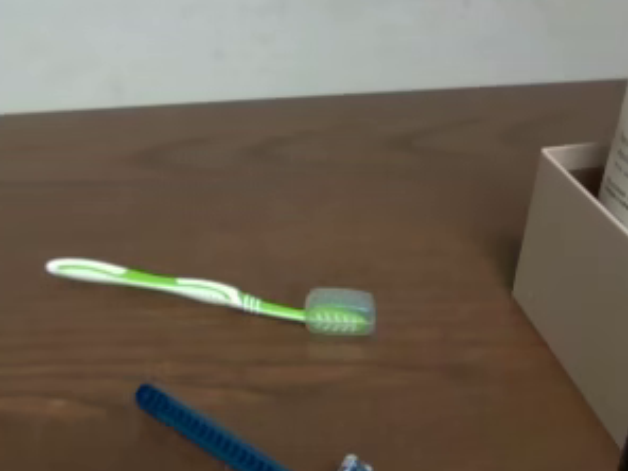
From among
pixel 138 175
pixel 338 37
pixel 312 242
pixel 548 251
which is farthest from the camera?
pixel 338 37

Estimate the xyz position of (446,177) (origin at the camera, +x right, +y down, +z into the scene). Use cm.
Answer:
(9.5, -4.2, 50.0)

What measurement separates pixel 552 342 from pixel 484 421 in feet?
0.209

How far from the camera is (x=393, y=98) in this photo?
0.616m

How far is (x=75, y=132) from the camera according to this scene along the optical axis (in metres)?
0.549

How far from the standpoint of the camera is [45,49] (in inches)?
21.87

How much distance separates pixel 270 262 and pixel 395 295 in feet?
0.253

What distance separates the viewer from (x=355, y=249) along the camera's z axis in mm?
425

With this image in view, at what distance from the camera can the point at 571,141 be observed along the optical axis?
1.813 ft

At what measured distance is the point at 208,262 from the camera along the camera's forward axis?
411 millimetres

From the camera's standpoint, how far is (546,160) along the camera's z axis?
1.101 ft

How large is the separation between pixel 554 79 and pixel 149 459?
1.722 ft

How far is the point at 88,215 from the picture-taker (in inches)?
17.74

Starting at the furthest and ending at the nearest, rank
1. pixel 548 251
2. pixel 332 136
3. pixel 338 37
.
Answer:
pixel 338 37 > pixel 332 136 > pixel 548 251

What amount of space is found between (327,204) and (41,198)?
198 mm

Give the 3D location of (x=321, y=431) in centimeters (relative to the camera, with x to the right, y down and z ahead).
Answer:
(0.3, 8.7, 31.1)

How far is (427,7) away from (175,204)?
0.954 ft

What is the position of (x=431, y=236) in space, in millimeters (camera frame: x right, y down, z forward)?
(73, 0, 438)

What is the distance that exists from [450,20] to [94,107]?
32.2 cm

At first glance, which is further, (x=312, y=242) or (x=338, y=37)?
(x=338, y=37)

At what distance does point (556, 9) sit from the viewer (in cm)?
61.2

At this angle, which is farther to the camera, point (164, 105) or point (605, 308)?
point (164, 105)

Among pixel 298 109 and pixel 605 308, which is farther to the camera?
pixel 298 109
